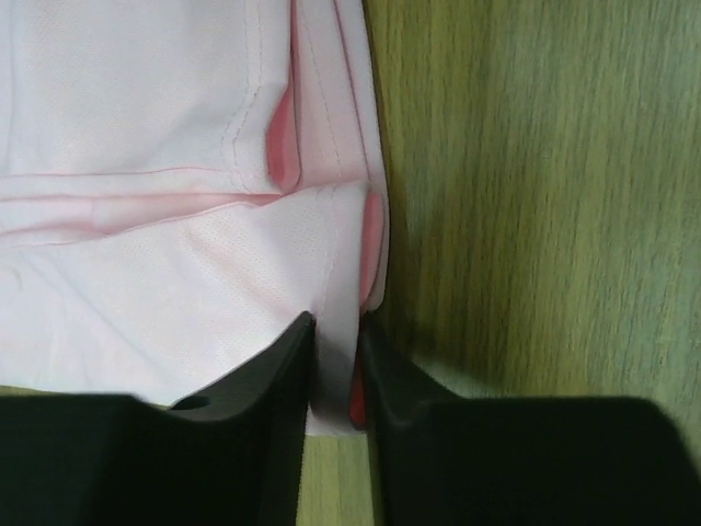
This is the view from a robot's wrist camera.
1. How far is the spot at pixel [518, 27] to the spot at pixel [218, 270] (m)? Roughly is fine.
0.12
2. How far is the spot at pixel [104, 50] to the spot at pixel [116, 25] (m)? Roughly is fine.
0.01
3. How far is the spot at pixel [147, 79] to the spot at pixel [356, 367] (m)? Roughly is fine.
0.14
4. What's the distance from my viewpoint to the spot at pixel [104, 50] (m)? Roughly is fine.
0.17
